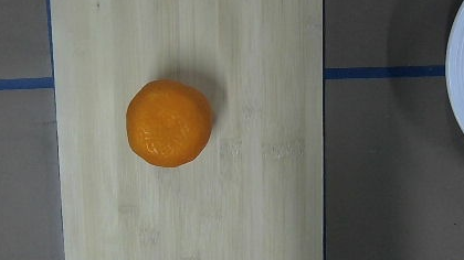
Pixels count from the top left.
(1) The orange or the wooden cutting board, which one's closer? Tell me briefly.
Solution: Should be the orange.
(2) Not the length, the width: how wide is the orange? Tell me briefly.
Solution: The orange: about 6.7 cm.
